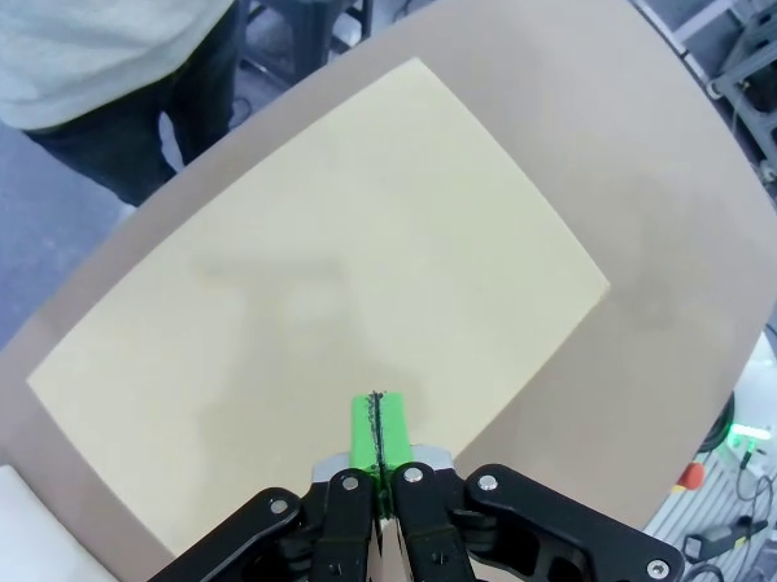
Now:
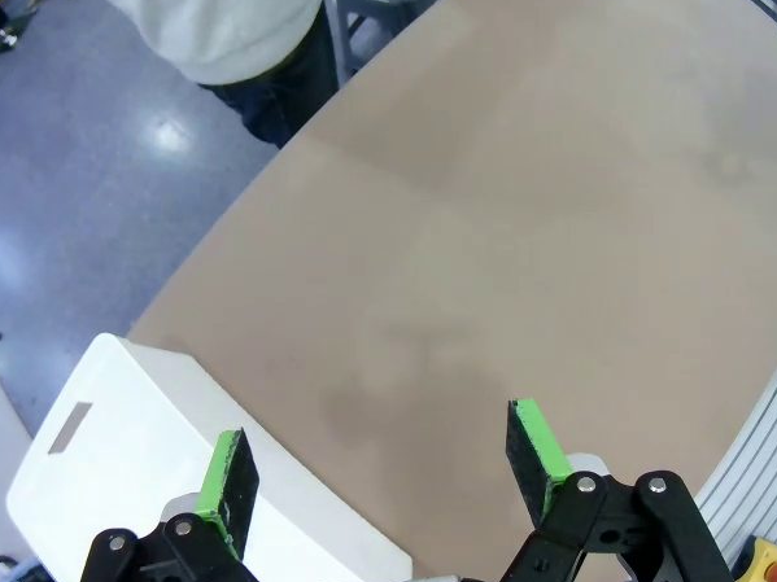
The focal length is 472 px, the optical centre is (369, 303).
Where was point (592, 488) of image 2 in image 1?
on the gripper
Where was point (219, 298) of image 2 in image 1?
[36, 403]
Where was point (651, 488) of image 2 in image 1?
on the gripper
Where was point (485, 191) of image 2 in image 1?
hidden
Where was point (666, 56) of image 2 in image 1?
[611, 167]
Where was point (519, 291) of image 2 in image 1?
hidden
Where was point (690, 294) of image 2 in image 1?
[573, 452]
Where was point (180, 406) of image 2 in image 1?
[0, 578]
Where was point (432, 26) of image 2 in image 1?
[342, 78]
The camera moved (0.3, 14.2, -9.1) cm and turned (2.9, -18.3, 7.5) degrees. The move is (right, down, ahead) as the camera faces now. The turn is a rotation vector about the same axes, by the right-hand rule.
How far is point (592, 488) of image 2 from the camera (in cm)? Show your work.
Same point in image 1: it moves with the camera, so can't triangulate
Estimated depth ≈ 10.0 cm
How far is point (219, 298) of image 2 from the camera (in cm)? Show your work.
Same point in image 1: (36, 403)
Lens distortion: too large to triangulate
Estimated depth ≈ 49.3 cm
